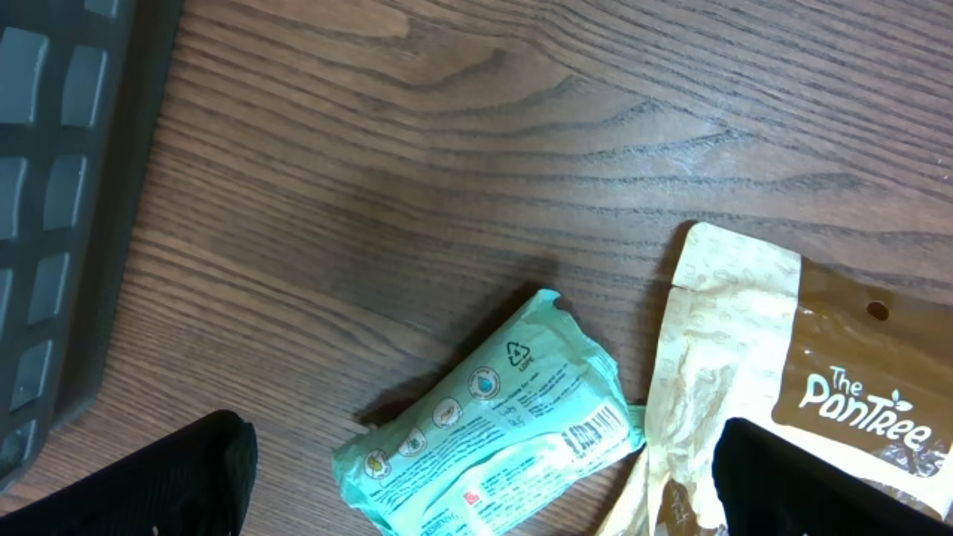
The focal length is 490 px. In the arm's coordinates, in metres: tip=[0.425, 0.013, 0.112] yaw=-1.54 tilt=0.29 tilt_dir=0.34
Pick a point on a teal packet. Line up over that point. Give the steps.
Teal packet: pixel (524, 422)
Where the gripper would land: (500, 299)
Offset right in the image ≈ 0.012 m
Offset up in the image ≈ -0.043 m
Image right, in the arm's axes = (cos(yaw), sin(yaw)) = (cos(-1.54), sin(-1.54)) = (0.031, -1.000)
Image up, in the arm's axes = (-sin(yaw), cos(yaw)) = (1.000, 0.031)
Move = offset right × image right + offset up × image up = 0.012 × (0.031, -1.000) + (-0.043) × (1.000, 0.031) = (-0.043, -0.013) m
New position = tip + move = (0.425, 0.013) + (-0.043, -0.013) = (0.382, 0.000) m
Distance to move = √((-0.043)² + (-0.013)²) = 0.045 m
Lined up already (within 0.02 m)? 0.045 ≥ 0.02, so no
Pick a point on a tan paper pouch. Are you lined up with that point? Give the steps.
Tan paper pouch: pixel (806, 352)
Where the gripper would land: (500, 299)
Offset right in the image ≈ 0.111 m
Offset up in the image ≈ -0.007 m
Image right, in the arm's axes = (cos(yaw), sin(yaw)) = (cos(-1.54), sin(-1.54)) = (0.031, -1.000)
Image up, in the arm's axes = (-sin(yaw), cos(yaw)) = (1.000, 0.031)
Move = offset right × image right + offset up × image up = 0.111 × (0.031, -1.000) + (-0.007) × (1.000, 0.031) = (-0.004, -0.111) m
New position = tip + move = (0.425, 0.013) + (-0.004, -0.111) = (0.421, -0.098) m
Distance to move = √((-0.004)² + (-0.111)²) = 0.111 m
Lined up (within 0.02 m)? 0.111 ≥ 0.02, so no
